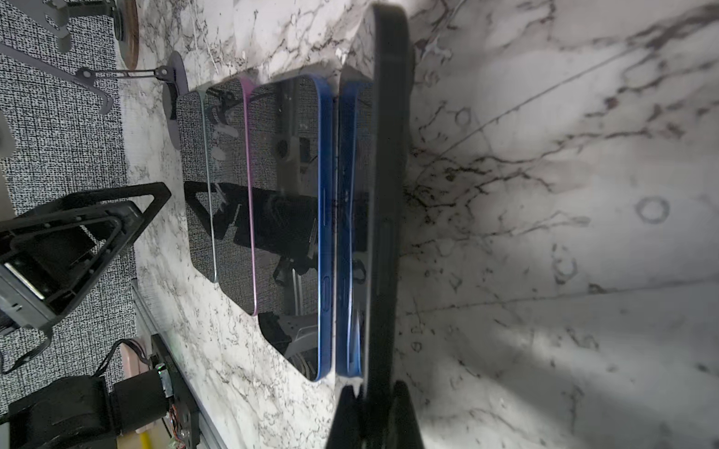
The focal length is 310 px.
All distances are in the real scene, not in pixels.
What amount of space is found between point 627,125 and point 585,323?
0.047m

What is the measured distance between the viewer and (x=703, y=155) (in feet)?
0.204

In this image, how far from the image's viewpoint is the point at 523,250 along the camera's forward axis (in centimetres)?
8.9

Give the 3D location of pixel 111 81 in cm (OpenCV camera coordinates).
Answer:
(-46.3, -25.1, 59.0)

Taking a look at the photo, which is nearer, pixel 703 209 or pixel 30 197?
pixel 703 209

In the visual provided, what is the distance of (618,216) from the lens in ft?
0.239

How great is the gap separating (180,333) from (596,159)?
46.0 cm

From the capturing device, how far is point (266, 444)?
0.238 m

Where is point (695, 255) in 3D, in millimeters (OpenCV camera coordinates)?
(72, 6, 64)

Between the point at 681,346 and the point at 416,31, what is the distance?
11.1 cm

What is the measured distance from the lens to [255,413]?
0.249 meters

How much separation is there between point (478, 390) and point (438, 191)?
6.5 centimetres

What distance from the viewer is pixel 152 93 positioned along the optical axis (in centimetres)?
37.8

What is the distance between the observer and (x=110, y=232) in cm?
23.0

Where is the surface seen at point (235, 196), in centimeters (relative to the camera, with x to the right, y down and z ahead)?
(-8.3, -1.7, 21.0)

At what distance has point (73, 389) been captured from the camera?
0.368m

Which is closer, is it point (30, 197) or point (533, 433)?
point (533, 433)

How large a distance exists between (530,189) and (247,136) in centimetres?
15.8

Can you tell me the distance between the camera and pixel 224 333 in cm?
28.3

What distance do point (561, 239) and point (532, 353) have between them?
0.033m

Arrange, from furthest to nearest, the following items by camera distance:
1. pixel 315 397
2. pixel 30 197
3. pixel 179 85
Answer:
pixel 30 197
pixel 179 85
pixel 315 397

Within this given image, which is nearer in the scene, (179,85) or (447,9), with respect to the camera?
(447,9)

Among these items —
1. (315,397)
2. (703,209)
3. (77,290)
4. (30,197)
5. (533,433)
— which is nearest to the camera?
(703,209)
